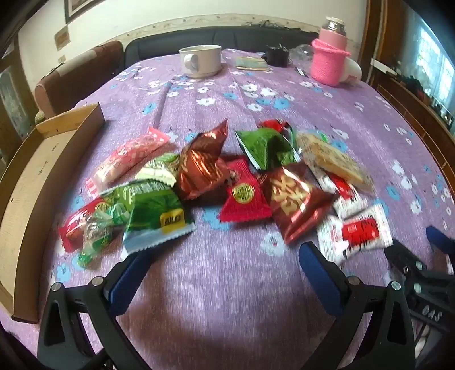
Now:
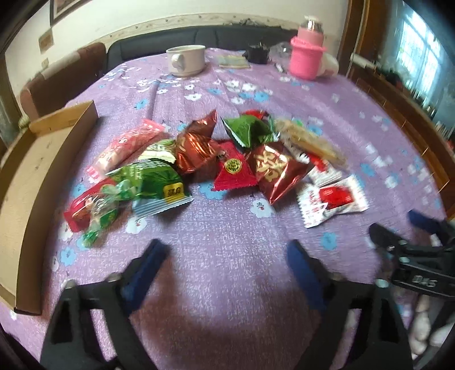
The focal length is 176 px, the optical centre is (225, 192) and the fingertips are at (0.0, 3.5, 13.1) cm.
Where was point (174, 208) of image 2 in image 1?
[171, 239]
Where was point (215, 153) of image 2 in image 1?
[222, 176]
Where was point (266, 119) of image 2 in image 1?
[287, 131]
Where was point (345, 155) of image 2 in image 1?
[371, 177]
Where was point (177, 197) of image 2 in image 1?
[176, 226]
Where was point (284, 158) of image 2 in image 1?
[306, 187]
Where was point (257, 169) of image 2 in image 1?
[272, 196]
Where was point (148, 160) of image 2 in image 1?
[144, 182]
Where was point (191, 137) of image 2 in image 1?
[195, 156]
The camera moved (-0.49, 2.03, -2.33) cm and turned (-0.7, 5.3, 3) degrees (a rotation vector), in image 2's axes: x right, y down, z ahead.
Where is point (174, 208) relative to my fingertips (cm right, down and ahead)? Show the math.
In image 1: (171, 239)
Lens distortion: too large to triangulate
Estimated depth: about 14.1 cm
Right of the camera: about -4.3 cm
Down from the camera: about 1.3 cm
Offset = (right, down, depth) - fingertips = (-4.3, 1.3, 14.1) - (0.0, 3.5, 13.1) = (-4.3, -2.2, 1.0) cm
Would closing now pinch that exact spot? no
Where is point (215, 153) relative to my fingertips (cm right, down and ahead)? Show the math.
In image 1: (222, 176)
Lens distortion: too large to triangulate
Estimated depth: about 13.8 cm
Right of the camera = (x - centre x) * depth / focal length = (215 - 225) * 13.8 / 176 = -0.8 cm
Down from the camera = (y - centre y) * depth / focal length = (153 - 192) * 13.8 / 176 = -3.1 cm
Offset = (right, down, depth) - fingertips = (-0.8, -3.1, 13.8) - (0.0, 3.5, 13.1) = (-0.8, -6.6, 0.7) cm
Would closing now pinch that exact spot? no
